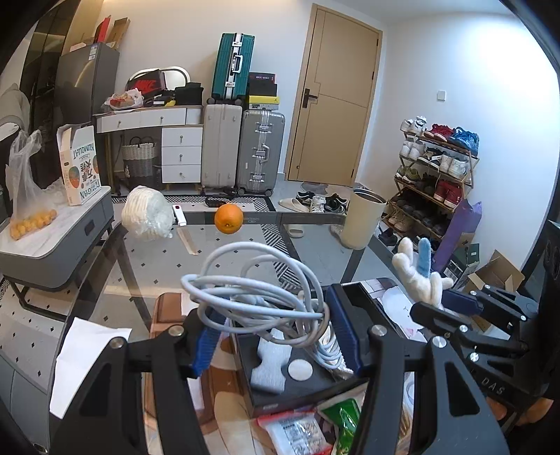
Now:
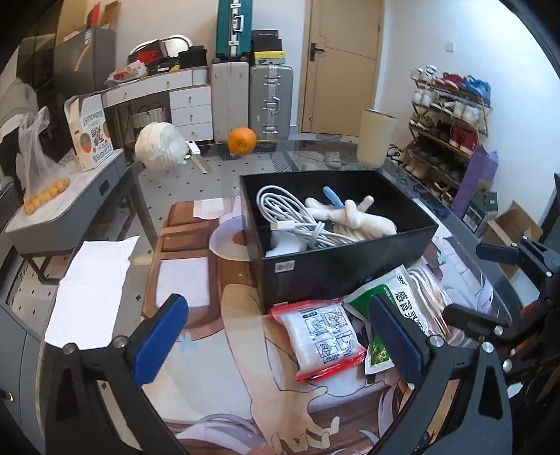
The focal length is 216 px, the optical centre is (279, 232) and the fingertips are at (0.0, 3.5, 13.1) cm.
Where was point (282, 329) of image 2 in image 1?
[266, 434]
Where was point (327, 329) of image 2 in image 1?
[302, 436]
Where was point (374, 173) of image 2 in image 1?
[358, 287]
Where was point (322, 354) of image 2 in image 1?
[297, 453]
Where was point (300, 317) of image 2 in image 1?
[281, 428]
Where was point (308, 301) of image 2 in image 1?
[287, 411]
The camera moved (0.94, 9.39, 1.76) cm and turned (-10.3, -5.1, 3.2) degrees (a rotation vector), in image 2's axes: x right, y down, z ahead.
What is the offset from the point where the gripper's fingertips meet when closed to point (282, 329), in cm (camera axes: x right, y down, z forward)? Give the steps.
Same point in image 1: (266, 434)
Lens distortion: too large to triangulate
Estimated depth ≈ 17.0 cm
Right of the camera ≈ 0.3 cm
Down from the camera ≈ 8.2 cm
From the fingertips = (right, down, depth) − fingertips = (0.3, 8.2, 17.0) − (0.0, 3.5, 13.1) = (0.3, 4.7, 3.9) cm
Between the fingers? no
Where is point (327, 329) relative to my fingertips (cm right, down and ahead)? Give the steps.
Same point in image 1: (302, 436)
Lens distortion: too large to triangulate
Estimated depth ≈ 14.8 cm
Right of the camera ≈ 3.7 cm
Down from the camera ≈ 7.3 cm
From the fingertips = (right, down, depth) − fingertips = (3.7, 7.3, 14.8) − (0.0, 3.5, 13.1) = (3.7, 3.8, 1.7) cm
Between the fingers? no
